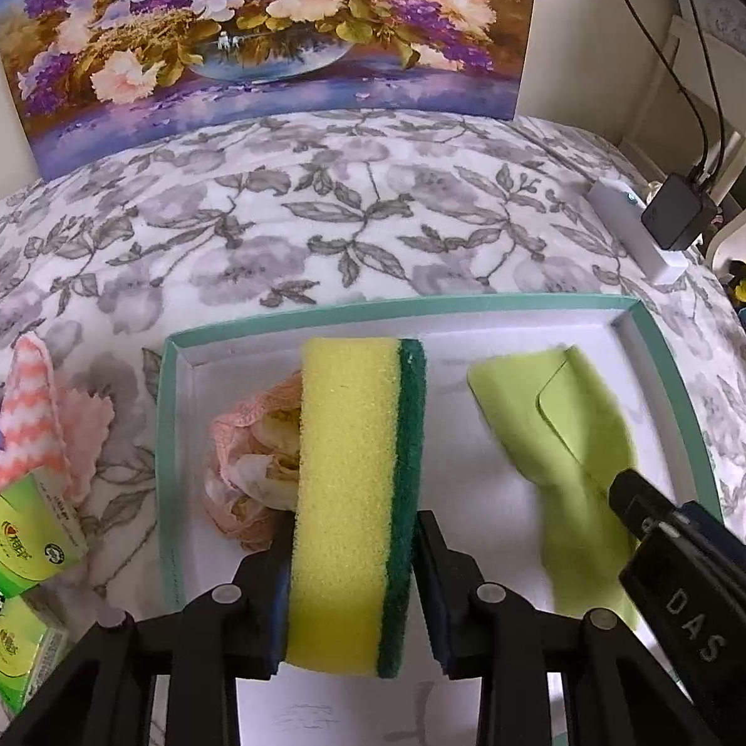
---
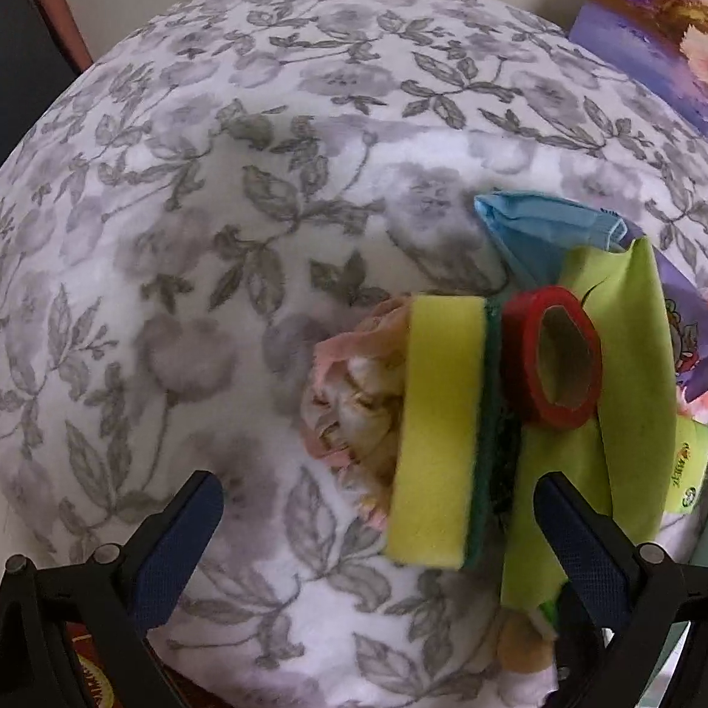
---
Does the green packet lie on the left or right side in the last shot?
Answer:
right
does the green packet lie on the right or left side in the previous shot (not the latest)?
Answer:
left
